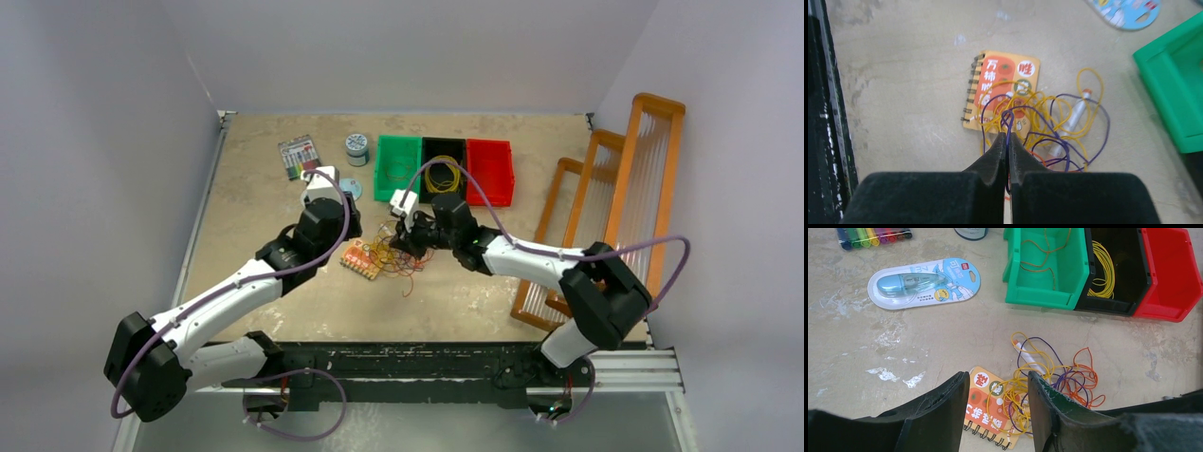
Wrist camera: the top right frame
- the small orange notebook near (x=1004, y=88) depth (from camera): 0.251 meters
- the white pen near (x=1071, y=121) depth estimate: 0.245 meters
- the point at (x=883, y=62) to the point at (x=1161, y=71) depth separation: 0.073 meters
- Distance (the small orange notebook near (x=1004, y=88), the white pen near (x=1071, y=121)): 0.091 meters
